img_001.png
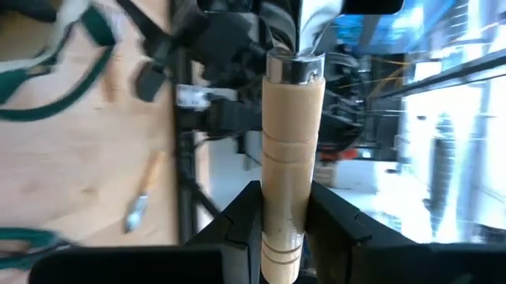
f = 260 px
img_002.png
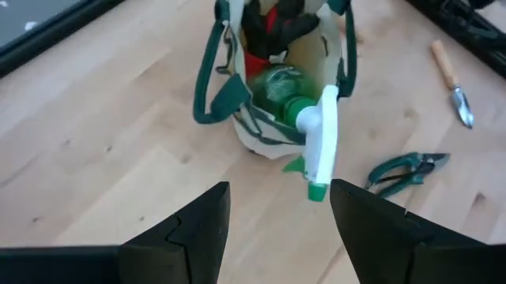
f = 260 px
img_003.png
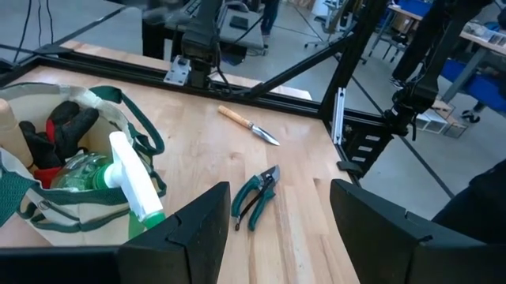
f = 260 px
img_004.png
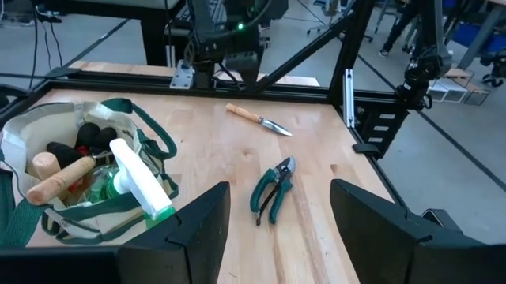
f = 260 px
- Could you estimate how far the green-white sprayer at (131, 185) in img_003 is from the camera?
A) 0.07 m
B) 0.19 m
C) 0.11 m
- B)
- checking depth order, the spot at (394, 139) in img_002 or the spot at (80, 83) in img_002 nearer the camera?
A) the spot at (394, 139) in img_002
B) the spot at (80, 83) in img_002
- B)
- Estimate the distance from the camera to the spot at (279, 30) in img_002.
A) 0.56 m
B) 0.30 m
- B)
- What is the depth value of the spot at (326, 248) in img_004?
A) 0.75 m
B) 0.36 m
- B)
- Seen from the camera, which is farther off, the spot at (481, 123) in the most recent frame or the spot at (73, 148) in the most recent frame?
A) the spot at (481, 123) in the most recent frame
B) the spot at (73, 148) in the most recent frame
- A)
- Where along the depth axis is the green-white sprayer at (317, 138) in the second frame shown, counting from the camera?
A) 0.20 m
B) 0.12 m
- A)
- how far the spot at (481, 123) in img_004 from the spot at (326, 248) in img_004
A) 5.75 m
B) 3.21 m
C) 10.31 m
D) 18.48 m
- B)
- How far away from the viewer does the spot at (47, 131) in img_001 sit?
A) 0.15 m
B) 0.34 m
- B)
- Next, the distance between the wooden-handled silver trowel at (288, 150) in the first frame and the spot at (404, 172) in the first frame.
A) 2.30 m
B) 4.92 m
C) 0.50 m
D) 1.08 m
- B)
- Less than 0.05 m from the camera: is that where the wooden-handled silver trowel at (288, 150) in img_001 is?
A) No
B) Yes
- A)
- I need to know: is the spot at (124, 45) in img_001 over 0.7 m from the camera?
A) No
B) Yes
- A)
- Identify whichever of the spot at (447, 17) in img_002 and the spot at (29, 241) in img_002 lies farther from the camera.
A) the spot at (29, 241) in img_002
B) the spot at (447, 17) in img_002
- B)
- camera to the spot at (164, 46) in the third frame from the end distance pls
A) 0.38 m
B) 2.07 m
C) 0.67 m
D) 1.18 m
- A)
